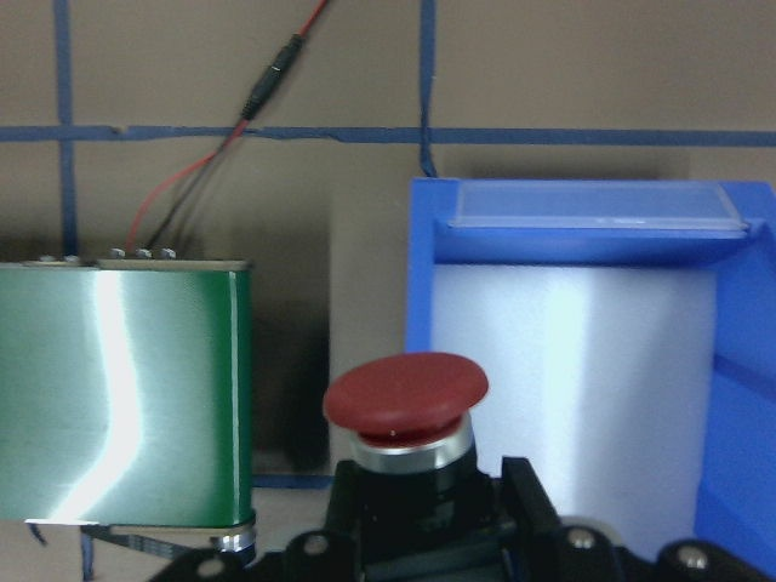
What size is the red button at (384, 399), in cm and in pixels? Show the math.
Actual size ≈ 4.2 cm
Endpoints: (324, 406), (486, 390)
Size in pixels = sqrt((486 - 324)^2 + (406 - 390)^2) = 163 px
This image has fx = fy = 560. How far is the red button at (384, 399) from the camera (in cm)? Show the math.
Distance = focal length * actual size / size in pixels = 560 * 4.2 / 163 = 14.4 cm
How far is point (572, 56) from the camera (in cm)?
35.3
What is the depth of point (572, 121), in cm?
35.8
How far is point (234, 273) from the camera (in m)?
0.309
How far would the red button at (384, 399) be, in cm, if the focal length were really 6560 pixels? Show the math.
Distance = focal length * actual size / size in pixels = 6560 * 4.2 / 163 = 169.0 cm
